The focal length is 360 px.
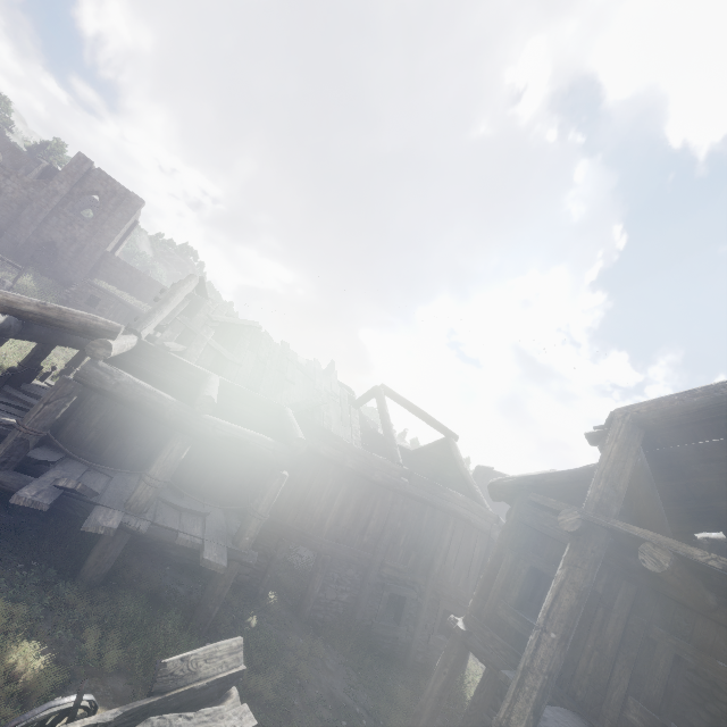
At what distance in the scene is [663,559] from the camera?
404 cm

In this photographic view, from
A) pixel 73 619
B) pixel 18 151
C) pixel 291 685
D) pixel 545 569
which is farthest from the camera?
pixel 18 151

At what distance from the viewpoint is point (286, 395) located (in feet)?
39.8

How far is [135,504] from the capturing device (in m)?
7.12

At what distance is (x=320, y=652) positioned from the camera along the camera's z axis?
9.49 m

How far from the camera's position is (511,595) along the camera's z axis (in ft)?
24.8

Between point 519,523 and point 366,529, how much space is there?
5.19 m

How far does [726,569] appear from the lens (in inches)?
151

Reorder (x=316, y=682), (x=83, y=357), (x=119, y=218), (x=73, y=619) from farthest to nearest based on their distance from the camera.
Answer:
(x=119, y=218), (x=83, y=357), (x=316, y=682), (x=73, y=619)

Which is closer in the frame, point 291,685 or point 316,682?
point 291,685

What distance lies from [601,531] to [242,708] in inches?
216

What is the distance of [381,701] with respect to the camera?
8.98m

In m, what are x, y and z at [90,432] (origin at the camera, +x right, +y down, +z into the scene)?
(-6.54, 1.64, 8.70)

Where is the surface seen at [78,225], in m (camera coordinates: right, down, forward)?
(-25.71, -12.47, 32.84)

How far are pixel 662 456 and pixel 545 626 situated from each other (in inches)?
139

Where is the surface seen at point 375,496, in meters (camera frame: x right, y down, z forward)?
(0.39, 4.38, 11.92)

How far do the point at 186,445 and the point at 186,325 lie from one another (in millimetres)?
5266

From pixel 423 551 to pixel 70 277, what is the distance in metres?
37.5

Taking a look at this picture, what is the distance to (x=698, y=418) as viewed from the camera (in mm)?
4934

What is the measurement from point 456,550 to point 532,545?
6.12m

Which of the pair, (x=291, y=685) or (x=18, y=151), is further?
(x=18, y=151)

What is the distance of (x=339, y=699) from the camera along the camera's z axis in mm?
8406

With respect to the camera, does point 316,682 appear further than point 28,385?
No
